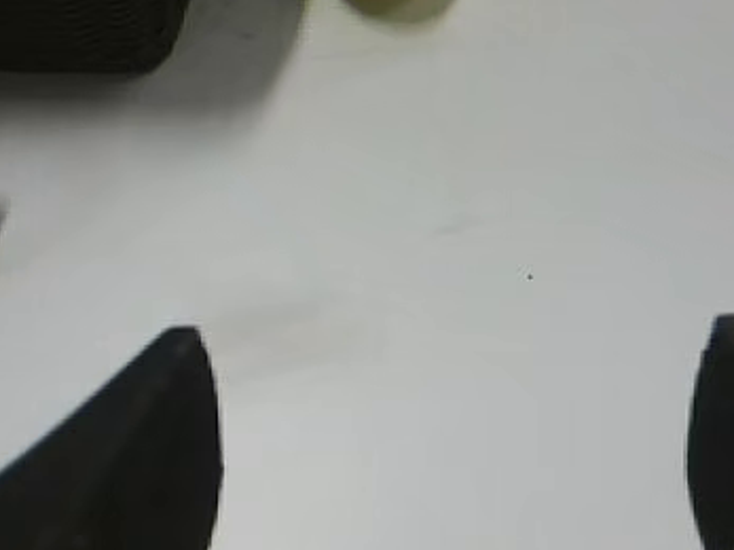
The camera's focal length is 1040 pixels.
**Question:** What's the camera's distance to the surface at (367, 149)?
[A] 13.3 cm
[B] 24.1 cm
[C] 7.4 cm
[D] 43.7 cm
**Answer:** D

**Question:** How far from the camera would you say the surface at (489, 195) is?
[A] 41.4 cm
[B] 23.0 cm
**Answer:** A

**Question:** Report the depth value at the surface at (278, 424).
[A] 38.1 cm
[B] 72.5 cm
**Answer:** A

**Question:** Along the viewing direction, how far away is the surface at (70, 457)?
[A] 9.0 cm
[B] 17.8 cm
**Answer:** A

